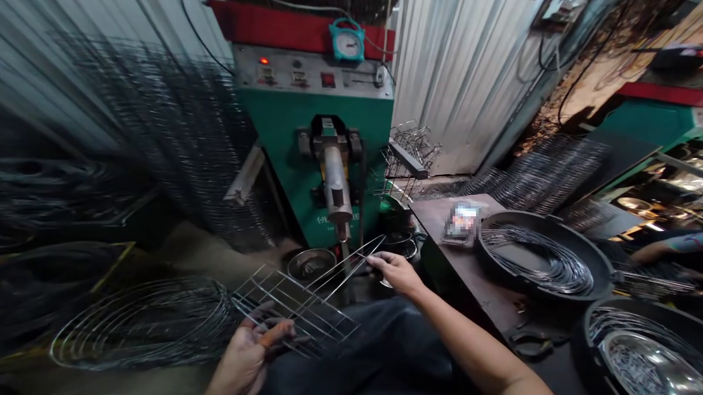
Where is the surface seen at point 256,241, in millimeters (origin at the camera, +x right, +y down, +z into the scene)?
(-478, 306, 1196)

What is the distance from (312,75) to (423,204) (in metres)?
0.636

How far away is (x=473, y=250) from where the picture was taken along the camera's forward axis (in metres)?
0.606

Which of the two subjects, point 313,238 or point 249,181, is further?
point 313,238

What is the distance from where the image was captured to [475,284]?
51.8 cm

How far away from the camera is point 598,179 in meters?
0.987

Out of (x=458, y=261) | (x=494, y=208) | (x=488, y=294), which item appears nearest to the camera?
(x=488, y=294)

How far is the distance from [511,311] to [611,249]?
1154 mm

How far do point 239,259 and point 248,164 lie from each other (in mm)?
945

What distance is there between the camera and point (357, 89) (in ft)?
1.736

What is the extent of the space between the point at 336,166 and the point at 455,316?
42.1cm

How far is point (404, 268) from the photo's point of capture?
0.336 metres

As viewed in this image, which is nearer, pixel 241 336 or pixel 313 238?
pixel 241 336

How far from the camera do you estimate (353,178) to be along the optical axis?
74.4 cm

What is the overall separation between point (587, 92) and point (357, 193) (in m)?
2.253

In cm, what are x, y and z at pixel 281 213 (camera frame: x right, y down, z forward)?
(-33.8, 10.8, 113.0)

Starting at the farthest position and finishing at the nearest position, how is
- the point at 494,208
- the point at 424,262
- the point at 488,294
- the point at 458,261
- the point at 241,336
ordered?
the point at 424,262, the point at 494,208, the point at 458,261, the point at 488,294, the point at 241,336

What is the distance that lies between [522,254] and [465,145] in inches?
42.41

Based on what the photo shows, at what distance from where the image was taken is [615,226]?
1.007m

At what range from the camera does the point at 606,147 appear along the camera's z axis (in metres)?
0.896

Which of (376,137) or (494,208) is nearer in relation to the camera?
(376,137)

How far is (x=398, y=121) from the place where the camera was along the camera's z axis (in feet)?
4.013

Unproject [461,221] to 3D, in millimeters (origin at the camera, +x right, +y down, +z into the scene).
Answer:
(374, 111, 639)
